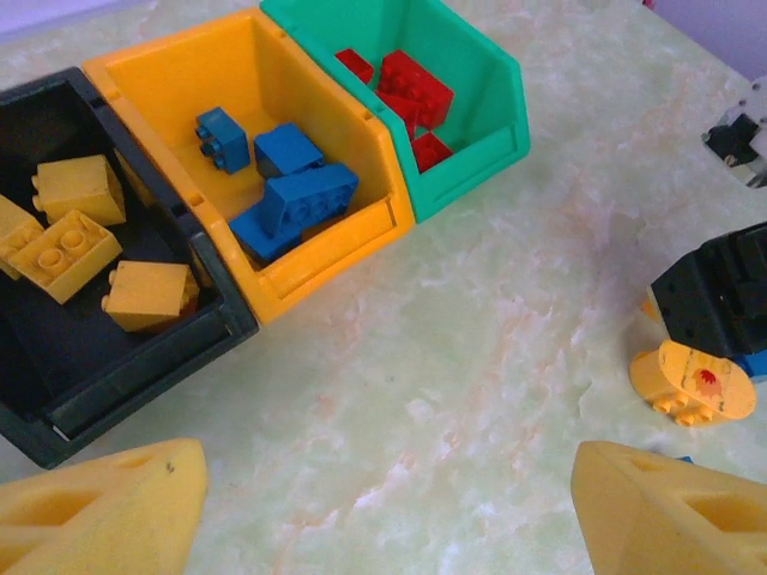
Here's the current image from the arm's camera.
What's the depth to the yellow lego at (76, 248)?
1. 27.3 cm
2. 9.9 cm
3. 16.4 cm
1
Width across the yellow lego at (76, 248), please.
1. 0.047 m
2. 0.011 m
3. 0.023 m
1
